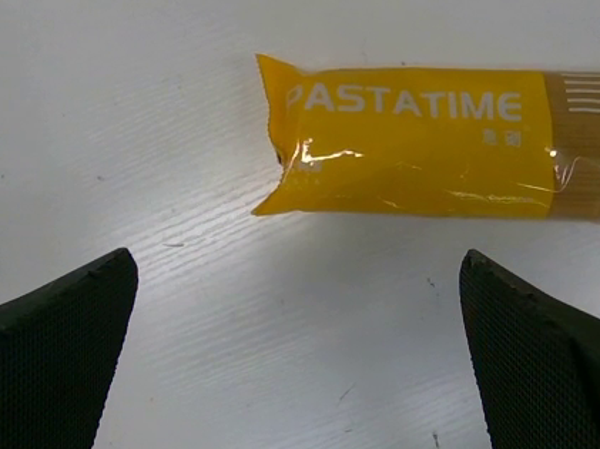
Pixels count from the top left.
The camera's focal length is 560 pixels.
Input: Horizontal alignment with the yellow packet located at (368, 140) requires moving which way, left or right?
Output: Right, I think.
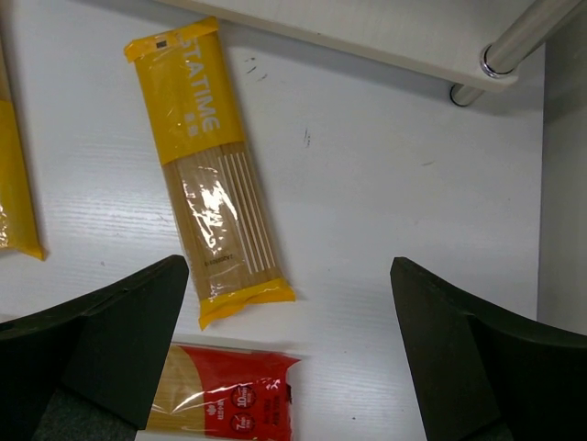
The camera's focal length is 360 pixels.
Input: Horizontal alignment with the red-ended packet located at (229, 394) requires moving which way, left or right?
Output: Left, I think.
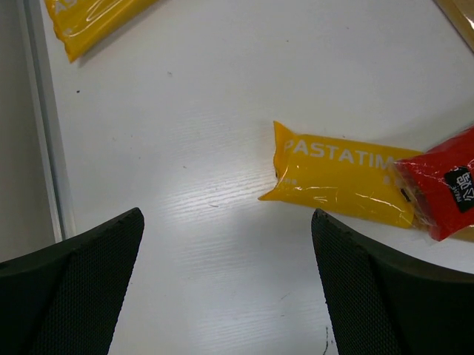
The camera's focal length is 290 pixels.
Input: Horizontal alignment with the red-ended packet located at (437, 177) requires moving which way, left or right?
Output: Right, I think.
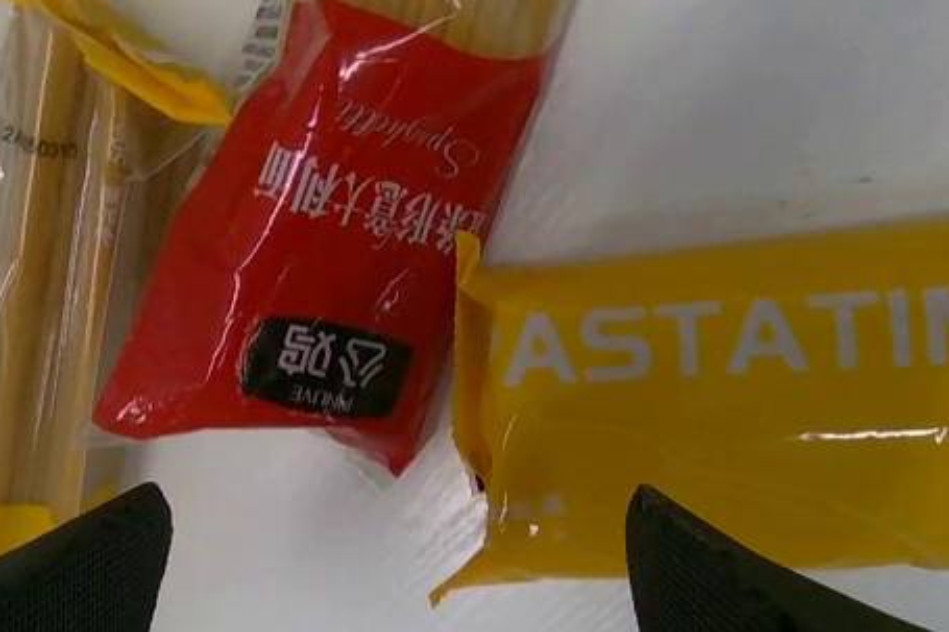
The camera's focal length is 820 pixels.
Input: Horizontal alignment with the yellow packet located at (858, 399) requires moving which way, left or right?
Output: Right, I think.
